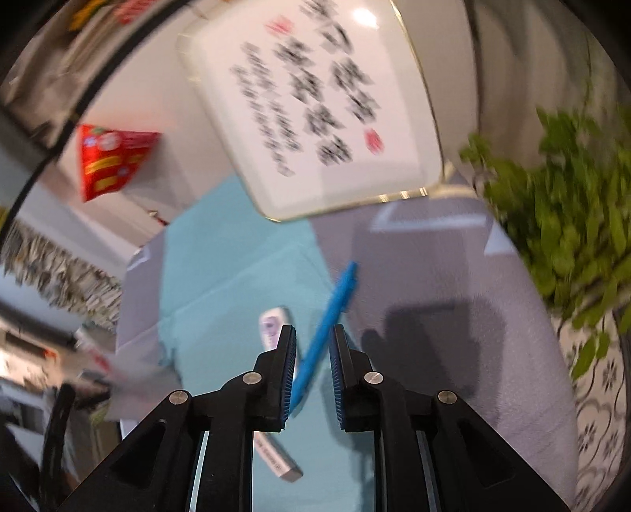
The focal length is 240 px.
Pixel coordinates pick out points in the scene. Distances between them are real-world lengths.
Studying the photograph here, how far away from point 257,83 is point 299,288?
19.0cm

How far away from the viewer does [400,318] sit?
0.561 feet

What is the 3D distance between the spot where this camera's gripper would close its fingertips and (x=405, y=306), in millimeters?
81

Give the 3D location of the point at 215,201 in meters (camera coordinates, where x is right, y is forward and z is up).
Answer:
(-0.150, 0.341, 0.103)

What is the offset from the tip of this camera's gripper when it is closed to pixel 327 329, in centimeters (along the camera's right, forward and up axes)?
(1.0, 5.7, -1.1)

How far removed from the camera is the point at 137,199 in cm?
52.2

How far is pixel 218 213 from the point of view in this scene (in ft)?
1.057

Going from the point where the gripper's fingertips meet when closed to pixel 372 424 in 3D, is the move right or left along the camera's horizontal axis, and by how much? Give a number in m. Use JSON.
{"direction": "right", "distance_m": 0.018}

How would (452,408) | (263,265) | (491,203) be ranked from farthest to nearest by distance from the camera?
(491,203), (263,265), (452,408)

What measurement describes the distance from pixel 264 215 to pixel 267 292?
0.086 m

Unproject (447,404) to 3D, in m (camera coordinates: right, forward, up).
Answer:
(0.043, 0.060, -0.043)

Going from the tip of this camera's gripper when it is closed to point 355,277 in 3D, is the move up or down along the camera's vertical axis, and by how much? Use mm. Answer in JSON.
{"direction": "up", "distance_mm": 30}

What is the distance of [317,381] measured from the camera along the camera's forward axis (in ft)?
0.581

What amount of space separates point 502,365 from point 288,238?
0.736 ft

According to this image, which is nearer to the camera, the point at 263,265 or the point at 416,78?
the point at 416,78

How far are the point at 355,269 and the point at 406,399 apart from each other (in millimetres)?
139

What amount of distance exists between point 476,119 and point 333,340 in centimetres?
78.9

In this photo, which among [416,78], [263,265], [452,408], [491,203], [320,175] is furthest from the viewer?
[491,203]

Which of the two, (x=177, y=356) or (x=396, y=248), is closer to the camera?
(x=396, y=248)

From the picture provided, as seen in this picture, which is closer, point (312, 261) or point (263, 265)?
point (312, 261)

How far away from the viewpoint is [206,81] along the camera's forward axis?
6.35 inches

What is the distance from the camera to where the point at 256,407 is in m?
0.067

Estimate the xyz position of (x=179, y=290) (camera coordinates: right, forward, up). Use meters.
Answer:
(-0.183, 0.295, -0.029)

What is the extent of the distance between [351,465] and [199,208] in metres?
0.392

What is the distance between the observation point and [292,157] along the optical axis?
20.5cm

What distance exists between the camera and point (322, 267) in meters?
0.216

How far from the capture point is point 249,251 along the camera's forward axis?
0.865 feet
